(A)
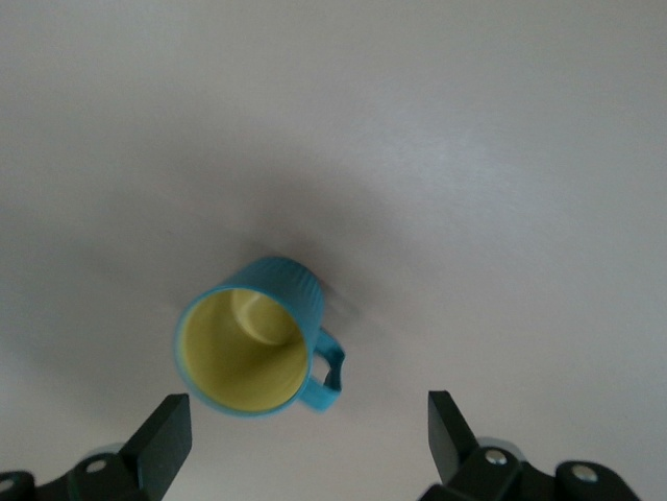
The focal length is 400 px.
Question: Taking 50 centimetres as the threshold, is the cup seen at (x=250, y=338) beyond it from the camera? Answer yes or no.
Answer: no

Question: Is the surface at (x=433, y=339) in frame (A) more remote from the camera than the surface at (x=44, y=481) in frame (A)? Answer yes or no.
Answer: no

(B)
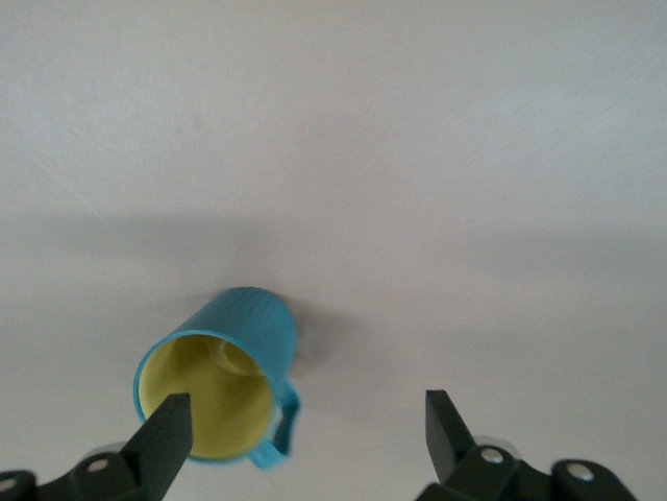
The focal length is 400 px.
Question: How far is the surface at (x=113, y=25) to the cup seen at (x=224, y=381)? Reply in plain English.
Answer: The straight-line distance between the surface at (x=113, y=25) and the cup seen at (x=224, y=381) is 25.6 centimetres.

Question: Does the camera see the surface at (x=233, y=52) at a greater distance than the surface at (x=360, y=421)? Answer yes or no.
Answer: no

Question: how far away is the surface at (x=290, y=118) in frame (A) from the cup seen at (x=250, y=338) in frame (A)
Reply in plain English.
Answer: A straight line from the cup seen at (x=250, y=338) in frame (A) to the surface at (x=290, y=118) in frame (A) would be 17.1 centimetres long.

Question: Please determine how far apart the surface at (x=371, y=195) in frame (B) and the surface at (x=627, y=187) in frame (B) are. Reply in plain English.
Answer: The direct distance between the surface at (x=371, y=195) in frame (B) and the surface at (x=627, y=187) in frame (B) works out to 17.8 centimetres.

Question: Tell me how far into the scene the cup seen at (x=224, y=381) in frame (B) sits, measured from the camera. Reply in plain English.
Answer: The range from the camera to the cup seen at (x=224, y=381) in frame (B) is 29.0 centimetres.

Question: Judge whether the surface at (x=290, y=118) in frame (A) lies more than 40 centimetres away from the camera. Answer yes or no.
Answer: no

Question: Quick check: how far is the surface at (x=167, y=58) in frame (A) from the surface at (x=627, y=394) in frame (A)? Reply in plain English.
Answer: The Euclidean distance from the surface at (x=167, y=58) in frame (A) to the surface at (x=627, y=394) in frame (A) measures 42.9 centimetres.

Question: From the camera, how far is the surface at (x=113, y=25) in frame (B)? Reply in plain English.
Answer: Measured from the camera, the surface at (x=113, y=25) in frame (B) is 26.8 centimetres away.

